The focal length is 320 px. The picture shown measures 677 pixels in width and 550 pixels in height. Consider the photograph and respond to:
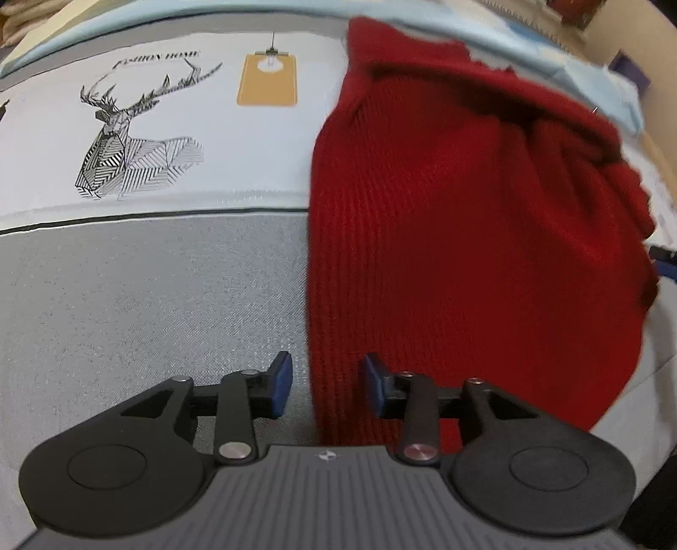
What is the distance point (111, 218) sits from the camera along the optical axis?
198 millimetres

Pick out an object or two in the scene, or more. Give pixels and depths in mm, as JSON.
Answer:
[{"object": "dark red ribbed knit sweater", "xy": [466, 237], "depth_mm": 219}]

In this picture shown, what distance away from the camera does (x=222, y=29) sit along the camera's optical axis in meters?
0.325

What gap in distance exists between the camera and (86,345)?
0.162 meters

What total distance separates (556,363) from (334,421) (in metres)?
0.174

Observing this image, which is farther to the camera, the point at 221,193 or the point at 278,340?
the point at 221,193

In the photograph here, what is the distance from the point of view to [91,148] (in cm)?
21.8

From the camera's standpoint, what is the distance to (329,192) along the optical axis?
22.7 cm

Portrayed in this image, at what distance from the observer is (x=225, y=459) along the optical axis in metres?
0.056

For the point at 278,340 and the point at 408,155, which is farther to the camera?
the point at 408,155

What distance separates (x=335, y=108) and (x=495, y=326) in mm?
237

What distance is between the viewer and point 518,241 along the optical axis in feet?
0.752

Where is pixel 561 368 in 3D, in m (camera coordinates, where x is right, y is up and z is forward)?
(0.178, -0.067, 0.189)

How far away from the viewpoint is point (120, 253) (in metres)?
0.190

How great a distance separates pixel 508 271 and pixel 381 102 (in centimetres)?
19.5

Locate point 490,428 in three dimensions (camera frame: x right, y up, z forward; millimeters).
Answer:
(39, -36, 64)

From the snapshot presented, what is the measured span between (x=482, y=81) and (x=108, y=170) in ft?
1.226
